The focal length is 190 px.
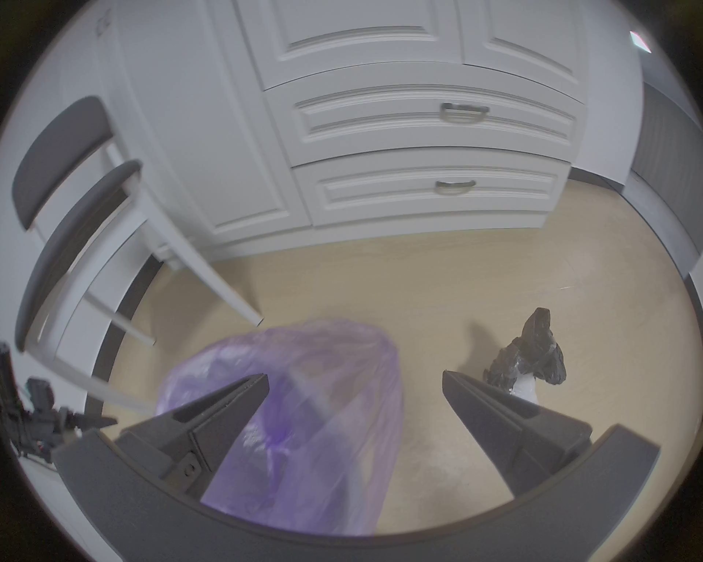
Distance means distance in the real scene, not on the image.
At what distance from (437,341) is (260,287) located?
1.645 ft

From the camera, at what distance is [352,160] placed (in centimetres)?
38.5

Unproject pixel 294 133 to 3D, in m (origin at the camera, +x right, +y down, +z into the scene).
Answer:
(-0.123, -0.318, 0.331)

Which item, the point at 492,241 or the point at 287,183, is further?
the point at 492,241

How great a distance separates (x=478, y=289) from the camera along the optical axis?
40.8 cm

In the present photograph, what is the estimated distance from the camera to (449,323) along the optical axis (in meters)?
0.376

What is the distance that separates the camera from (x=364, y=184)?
43.5 centimetres

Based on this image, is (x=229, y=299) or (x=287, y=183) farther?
(x=287, y=183)

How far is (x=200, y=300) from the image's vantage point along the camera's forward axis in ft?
1.838

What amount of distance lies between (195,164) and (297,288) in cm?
44.7

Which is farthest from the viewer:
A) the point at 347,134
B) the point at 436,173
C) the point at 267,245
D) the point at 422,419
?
the point at 267,245

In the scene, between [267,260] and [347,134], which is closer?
[347,134]

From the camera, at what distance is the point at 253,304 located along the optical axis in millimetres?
504

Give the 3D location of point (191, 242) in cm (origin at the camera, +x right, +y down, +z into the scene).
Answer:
(-60.1, -14.8, 57.1)

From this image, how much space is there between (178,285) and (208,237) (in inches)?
12.21

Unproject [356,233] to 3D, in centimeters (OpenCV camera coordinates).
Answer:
(1.4, -15.0, 57.0)

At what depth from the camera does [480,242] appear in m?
0.497

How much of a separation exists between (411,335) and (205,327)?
58.3 centimetres

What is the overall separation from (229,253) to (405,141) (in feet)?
2.237

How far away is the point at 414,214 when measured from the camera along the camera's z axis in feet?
1.665

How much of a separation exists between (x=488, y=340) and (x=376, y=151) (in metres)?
0.471

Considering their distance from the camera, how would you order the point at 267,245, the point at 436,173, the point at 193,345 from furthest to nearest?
the point at 267,245 → the point at 193,345 → the point at 436,173

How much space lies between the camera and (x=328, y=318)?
43.8 cm
